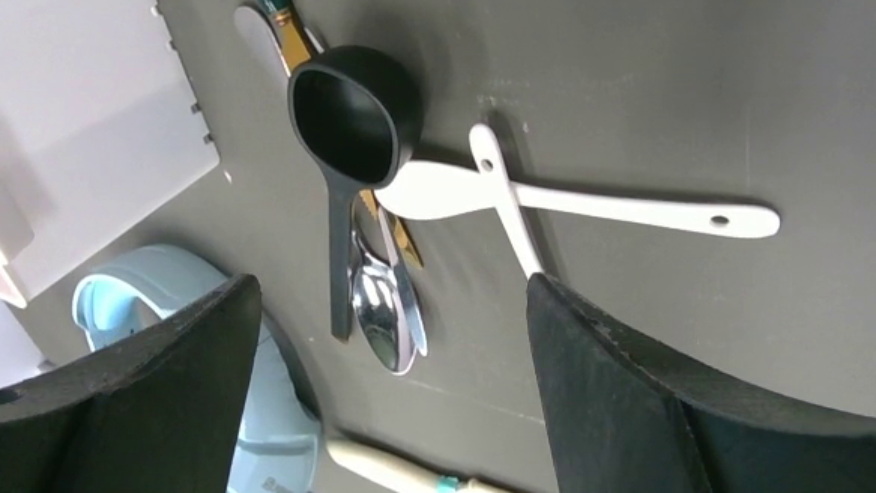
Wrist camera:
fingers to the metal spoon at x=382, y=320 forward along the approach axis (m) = 0.049
